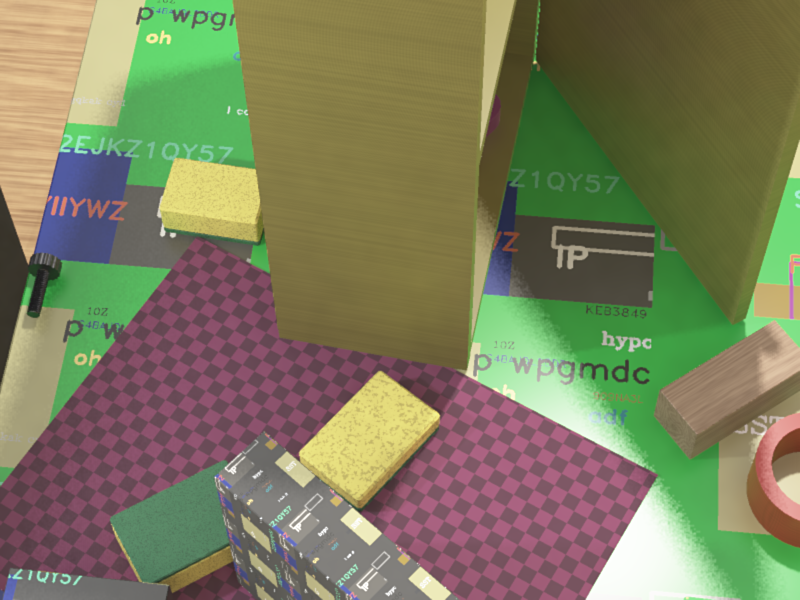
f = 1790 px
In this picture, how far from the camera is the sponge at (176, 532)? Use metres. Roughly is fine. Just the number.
1.4

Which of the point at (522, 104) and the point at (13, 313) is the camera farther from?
point at (13, 313)

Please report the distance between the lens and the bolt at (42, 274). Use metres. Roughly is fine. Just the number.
1.6

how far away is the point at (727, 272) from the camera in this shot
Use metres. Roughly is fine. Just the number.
1.5

